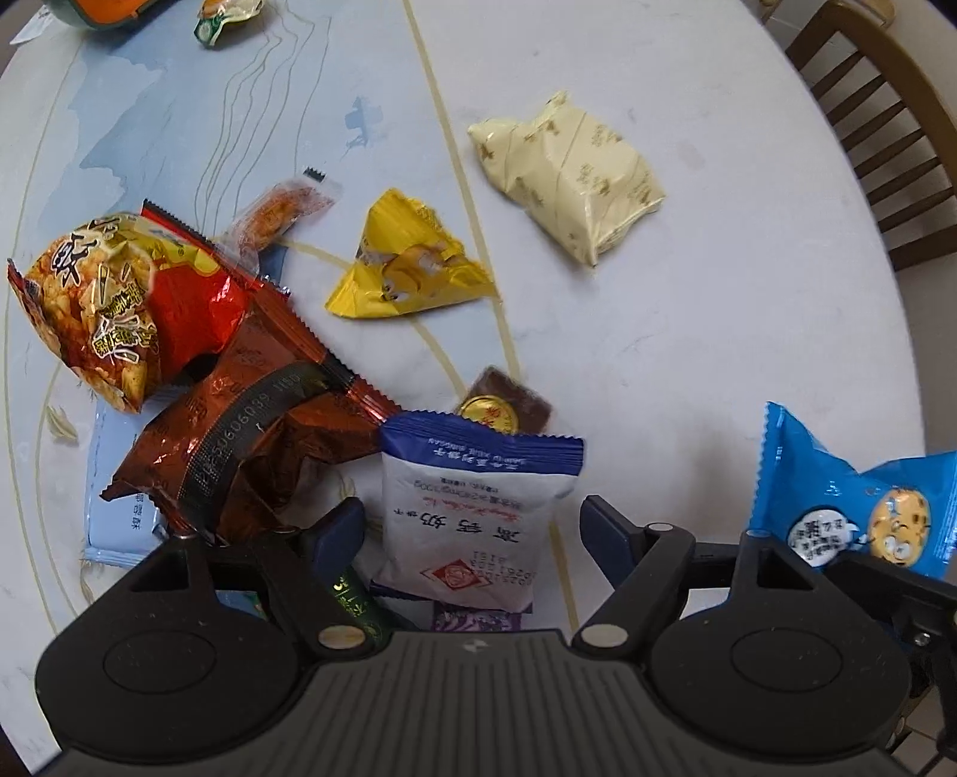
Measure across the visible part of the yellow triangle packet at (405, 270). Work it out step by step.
True span: about 4.7 cm
Edge pixels: (358, 248), (469, 300)
Span in the image = sqrt((469 - 358)^2 + (300 - 248)^2) = 123 px
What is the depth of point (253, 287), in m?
0.163
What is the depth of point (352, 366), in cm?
17.6
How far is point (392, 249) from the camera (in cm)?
14.5
